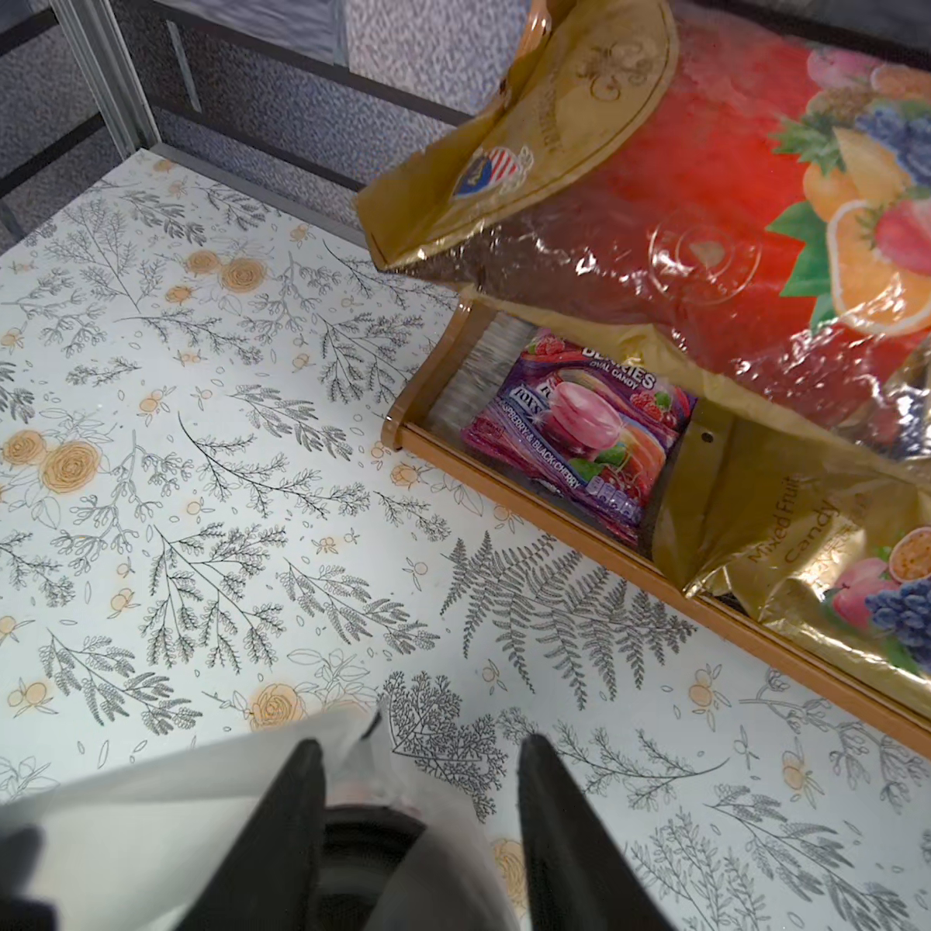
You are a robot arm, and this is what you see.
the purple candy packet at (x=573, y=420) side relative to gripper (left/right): right
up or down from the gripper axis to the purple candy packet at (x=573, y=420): down
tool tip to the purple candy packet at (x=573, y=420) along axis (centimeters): 26.5
